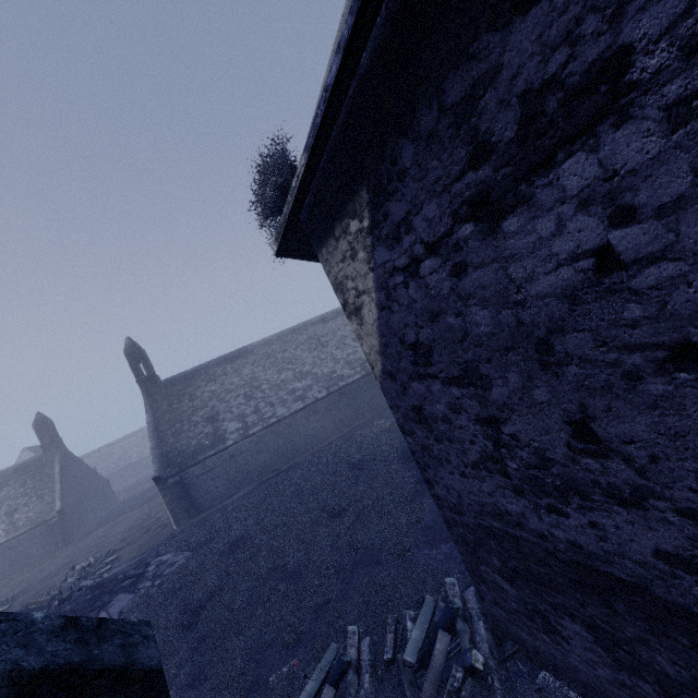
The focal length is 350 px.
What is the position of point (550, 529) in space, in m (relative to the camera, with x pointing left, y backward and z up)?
(-1.97, -3.42, -1.77)

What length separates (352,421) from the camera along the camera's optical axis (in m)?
25.2

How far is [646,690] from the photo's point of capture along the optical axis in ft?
10.7

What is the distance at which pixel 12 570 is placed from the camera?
29891mm

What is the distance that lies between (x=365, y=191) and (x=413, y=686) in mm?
6879

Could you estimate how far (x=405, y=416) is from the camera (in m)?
5.18

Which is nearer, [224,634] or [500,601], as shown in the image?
[500,601]

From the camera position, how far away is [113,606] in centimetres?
1278

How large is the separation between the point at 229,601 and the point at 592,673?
334 inches

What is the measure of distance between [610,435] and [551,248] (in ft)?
4.56

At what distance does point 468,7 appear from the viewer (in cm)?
211

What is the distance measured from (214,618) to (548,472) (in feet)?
33.4

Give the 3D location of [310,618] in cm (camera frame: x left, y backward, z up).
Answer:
(84, -754, -583)

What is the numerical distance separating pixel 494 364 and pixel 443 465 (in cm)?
217

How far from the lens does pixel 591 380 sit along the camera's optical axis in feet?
7.91

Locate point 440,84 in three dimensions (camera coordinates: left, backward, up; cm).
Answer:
(-65, -248, 188)

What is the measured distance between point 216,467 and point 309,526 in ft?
41.6

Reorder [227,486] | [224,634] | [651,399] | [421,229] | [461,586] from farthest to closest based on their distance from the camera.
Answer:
1. [227,486]
2. [224,634]
3. [461,586]
4. [421,229]
5. [651,399]

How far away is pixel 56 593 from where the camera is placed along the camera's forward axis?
57.5ft

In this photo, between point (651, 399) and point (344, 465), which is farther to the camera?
point (344, 465)

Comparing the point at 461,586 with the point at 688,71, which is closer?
the point at 688,71

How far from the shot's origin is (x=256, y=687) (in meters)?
6.40

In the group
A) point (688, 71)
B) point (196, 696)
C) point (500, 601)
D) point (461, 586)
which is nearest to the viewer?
point (688, 71)
